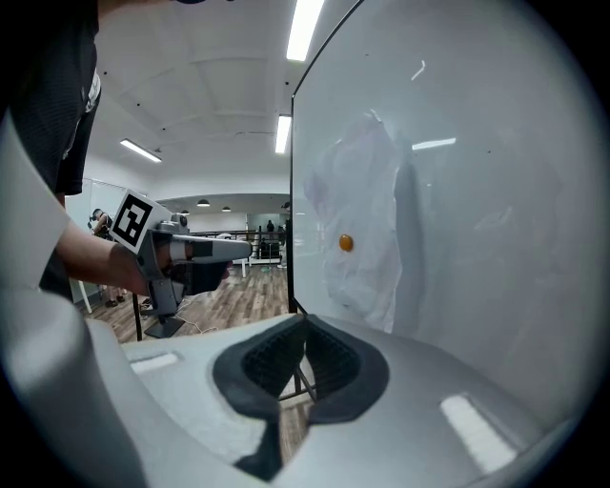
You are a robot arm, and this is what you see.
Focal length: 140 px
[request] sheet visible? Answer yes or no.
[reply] yes
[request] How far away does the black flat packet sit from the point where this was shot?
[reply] not found
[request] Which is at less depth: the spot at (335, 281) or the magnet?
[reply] the magnet
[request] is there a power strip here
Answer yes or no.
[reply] no
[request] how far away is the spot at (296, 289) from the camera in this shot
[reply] 21.2 inches
